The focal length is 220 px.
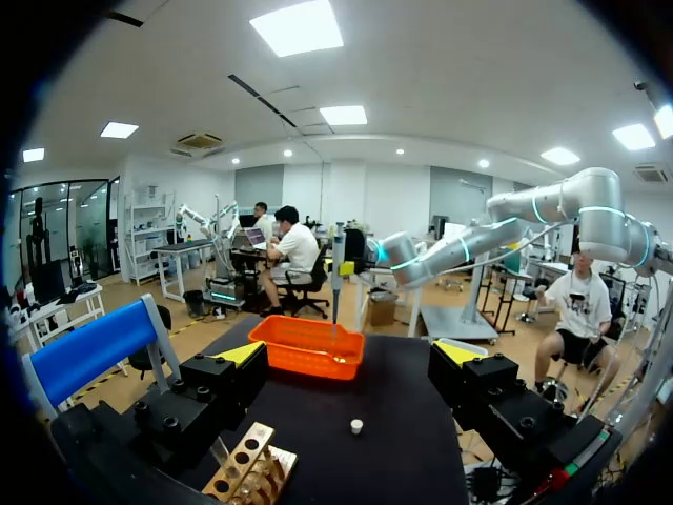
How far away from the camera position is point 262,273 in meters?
2.374

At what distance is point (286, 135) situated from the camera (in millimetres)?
3451

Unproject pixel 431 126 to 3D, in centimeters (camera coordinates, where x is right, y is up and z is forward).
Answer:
(130.4, 209.6, 280.2)

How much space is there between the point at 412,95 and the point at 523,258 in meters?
3.242

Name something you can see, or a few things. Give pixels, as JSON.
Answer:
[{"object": "bin", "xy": [309, 347]}]

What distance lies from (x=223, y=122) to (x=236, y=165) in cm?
278.6

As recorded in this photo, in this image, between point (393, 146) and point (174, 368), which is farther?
point (393, 146)

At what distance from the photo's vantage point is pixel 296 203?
5.535m

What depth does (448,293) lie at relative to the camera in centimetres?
351.6

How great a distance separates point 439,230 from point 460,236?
463.2 cm

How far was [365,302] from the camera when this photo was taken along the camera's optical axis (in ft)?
9.626

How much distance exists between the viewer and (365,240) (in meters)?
0.562

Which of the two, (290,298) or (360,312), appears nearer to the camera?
(360,312)

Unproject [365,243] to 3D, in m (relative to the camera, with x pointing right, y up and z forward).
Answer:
(0.047, 0.048, 0.563)

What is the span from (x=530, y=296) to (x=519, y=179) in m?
3.527

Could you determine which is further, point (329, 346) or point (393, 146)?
point (393, 146)

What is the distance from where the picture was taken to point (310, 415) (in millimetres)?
383

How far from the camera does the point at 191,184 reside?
4.202m
